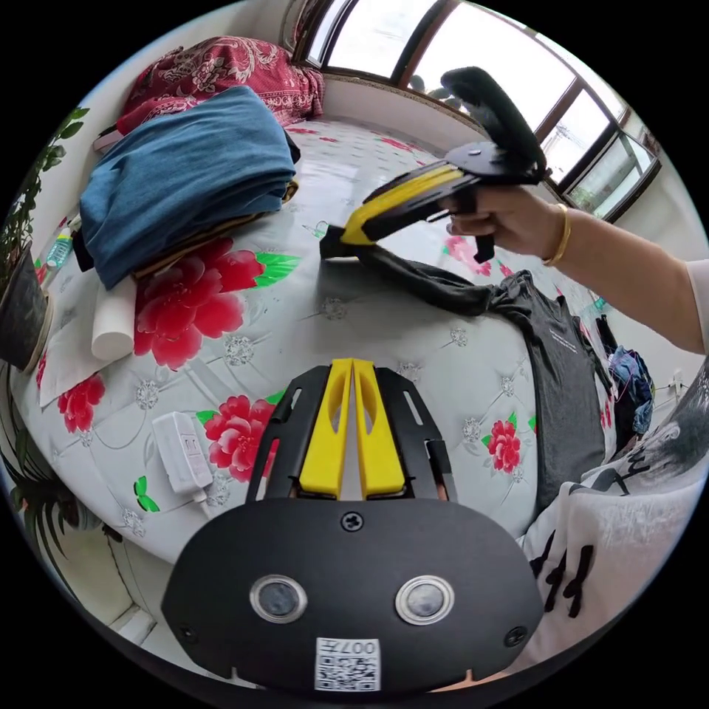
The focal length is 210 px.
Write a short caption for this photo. A person uses a hand-held gripper to handle a dark garment on a flower-patterned surface.
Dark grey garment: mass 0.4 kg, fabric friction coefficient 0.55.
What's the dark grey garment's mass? The dark grey garment's mass is 0.4 kg.
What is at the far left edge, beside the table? It is a potted plant with green leaves.
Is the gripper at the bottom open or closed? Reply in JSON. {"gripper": "closed"}
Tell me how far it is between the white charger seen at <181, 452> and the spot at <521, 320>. 0.635 metres.
